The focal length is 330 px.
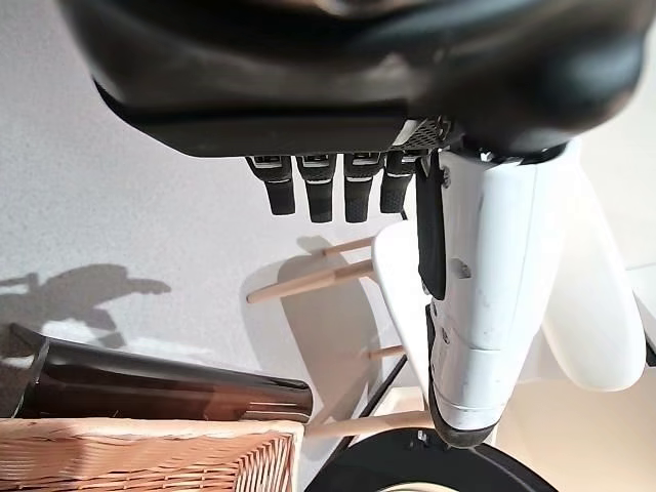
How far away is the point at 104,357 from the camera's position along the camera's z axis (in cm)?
24.3

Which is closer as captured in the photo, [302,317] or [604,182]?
[302,317]

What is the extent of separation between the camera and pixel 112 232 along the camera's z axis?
1.940ft

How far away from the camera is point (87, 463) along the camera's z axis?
0.691 feet

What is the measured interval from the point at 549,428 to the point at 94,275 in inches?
36.87

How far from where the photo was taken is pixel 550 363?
0.76m

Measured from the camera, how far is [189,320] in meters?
0.65

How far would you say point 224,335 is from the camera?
0.70 metres

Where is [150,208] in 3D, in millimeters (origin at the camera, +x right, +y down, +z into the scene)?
(-370, -65, 659)

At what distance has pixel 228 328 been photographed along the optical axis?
0.71m

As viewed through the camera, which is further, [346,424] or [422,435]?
[346,424]

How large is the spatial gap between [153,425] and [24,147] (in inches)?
22.14

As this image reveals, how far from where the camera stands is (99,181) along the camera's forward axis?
23.68 inches

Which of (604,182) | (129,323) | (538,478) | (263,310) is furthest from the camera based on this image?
(604,182)

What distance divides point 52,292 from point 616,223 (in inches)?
63.11

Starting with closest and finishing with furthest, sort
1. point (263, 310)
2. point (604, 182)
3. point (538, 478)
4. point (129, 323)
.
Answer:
point (538, 478) < point (129, 323) < point (263, 310) < point (604, 182)

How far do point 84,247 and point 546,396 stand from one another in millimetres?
968

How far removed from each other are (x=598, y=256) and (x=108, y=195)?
2.978 ft

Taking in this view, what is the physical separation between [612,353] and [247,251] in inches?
30.29

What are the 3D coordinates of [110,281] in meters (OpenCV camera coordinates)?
(-0.384, 0.068, 0.564)

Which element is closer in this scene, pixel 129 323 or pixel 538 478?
pixel 538 478

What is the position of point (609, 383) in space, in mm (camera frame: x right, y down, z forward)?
(483, 253, 587)

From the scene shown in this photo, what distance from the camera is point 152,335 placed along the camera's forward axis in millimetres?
589
